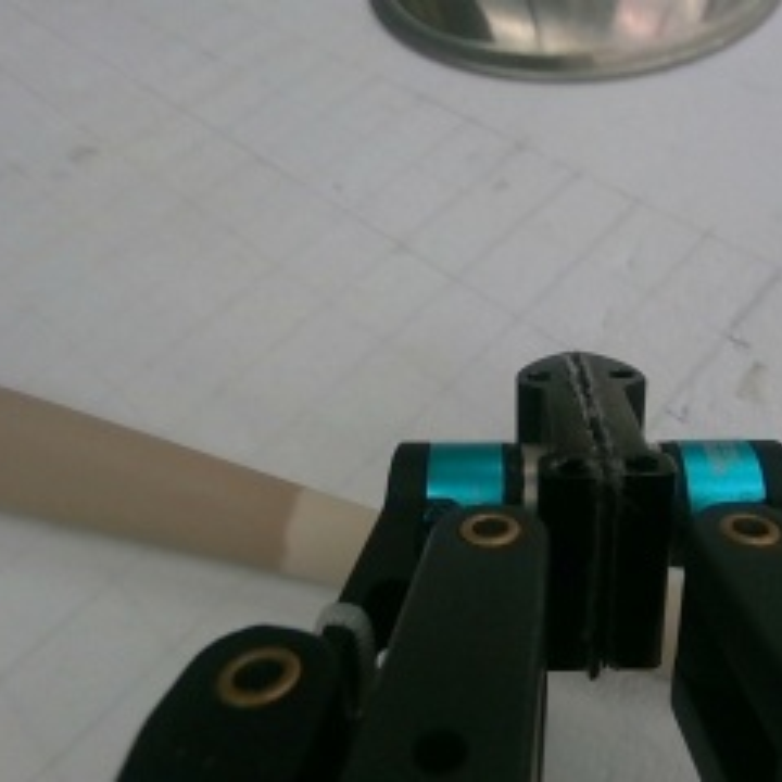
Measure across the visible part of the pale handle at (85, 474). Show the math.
True span ≈ 2.1 cm
Edges: (72, 525), (100, 418)
Span in the image = √((100 - 72)² + (525 - 418)²) = 111 px
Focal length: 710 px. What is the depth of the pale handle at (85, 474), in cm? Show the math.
Distance = focal length · true span / span in the image = 710 · 2.1 / 111 = 13.4 cm
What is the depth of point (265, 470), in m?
0.143
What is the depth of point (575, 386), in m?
0.086
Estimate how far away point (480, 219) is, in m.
0.179
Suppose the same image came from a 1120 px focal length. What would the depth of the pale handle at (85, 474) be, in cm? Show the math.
Distance = focal length · true span / span in the image = 1120 · 2.1 / 111 = 21.2 cm
